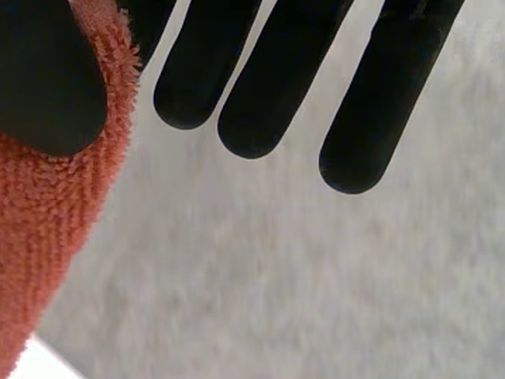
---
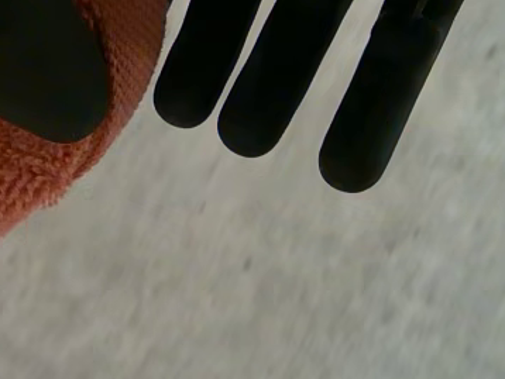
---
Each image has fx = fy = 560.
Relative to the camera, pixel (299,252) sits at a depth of 34.0 centimeters.
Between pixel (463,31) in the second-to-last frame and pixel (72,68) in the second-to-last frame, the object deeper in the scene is pixel (463,31) in the second-to-last frame.
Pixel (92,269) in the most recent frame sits 32.0 centimeters from the camera.
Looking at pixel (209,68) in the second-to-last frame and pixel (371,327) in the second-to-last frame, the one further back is pixel (371,327) in the second-to-last frame.
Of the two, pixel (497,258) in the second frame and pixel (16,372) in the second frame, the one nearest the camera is pixel (16,372) in the second frame.
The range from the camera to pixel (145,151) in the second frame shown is 32.5 centimeters.
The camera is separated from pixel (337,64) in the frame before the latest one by 62.5 centimeters.
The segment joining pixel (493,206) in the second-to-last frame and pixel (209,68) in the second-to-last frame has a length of 51.2 centimeters.
